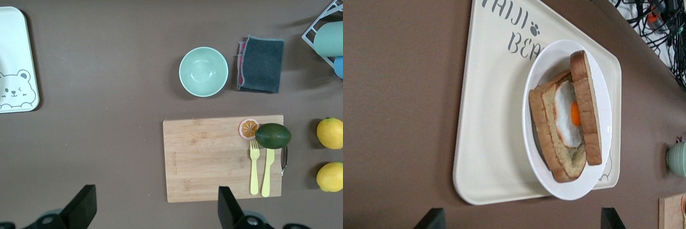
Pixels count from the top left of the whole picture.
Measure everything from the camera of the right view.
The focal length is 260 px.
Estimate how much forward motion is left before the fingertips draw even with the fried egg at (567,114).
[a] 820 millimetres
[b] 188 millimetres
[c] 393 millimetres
[b] 188 millimetres
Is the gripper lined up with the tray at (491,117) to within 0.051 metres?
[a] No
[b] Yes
[a] No
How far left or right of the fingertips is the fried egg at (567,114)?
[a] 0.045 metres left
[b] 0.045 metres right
[b] 0.045 metres right
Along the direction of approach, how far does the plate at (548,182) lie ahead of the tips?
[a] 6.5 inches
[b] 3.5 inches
[a] 6.5 inches
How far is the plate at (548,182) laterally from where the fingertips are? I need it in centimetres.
2.0 centimetres right
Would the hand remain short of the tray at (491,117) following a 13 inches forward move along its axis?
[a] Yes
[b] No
[b] No
